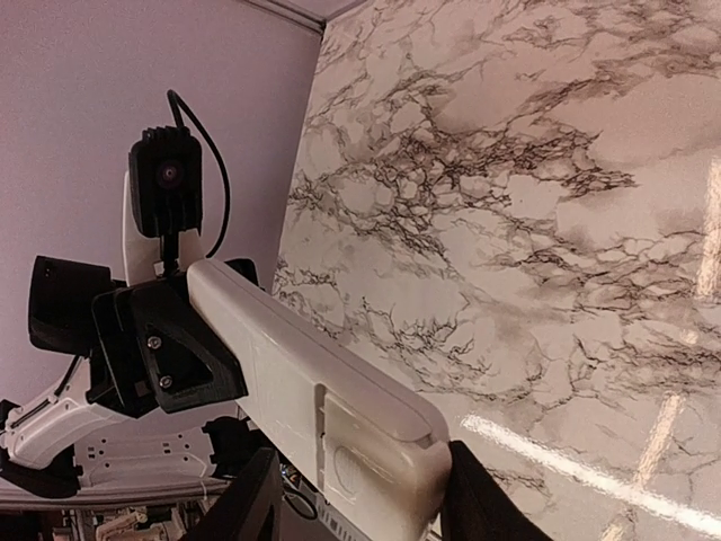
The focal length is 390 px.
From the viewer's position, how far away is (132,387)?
183 mm

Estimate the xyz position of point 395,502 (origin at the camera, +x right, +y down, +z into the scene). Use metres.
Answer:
(0.011, 0.057, 0.083)

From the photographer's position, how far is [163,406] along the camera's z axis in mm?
173

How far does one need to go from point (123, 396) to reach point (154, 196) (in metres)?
0.109

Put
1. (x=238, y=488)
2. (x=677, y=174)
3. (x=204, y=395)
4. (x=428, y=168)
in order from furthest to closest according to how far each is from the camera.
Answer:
(x=428, y=168) → (x=677, y=174) → (x=204, y=395) → (x=238, y=488)

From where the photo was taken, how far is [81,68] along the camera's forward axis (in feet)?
1.570

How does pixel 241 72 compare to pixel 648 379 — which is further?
pixel 241 72

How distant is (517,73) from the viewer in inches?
13.22

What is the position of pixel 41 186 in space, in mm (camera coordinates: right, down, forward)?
(-503, -131, 481)

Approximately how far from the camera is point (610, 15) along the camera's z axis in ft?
0.827

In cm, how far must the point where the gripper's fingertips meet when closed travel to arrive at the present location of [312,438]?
1.9

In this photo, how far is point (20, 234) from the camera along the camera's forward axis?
18.58 inches

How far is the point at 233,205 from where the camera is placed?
0.688 meters

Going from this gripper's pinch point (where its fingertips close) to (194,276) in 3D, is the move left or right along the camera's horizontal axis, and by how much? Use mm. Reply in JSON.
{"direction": "left", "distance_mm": 69}

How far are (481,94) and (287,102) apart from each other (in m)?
0.453

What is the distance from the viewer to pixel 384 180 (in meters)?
0.479

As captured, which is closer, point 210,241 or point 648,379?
point 648,379

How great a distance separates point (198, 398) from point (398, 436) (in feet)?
0.371

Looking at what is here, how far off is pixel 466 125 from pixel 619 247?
0.206 metres

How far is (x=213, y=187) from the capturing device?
2.168 ft

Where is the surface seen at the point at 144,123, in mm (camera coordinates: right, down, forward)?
(-352, -245, 565)

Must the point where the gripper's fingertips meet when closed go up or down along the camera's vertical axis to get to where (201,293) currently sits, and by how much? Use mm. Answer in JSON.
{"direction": "up", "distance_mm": 40}

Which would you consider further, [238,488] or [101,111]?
[101,111]

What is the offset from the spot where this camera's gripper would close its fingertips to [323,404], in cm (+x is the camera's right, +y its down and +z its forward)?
(-1.0, -1.5, 0.4)

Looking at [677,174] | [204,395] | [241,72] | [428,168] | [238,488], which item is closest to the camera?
[238,488]

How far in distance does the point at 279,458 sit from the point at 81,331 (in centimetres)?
39.9

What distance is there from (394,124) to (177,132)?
35.3 centimetres
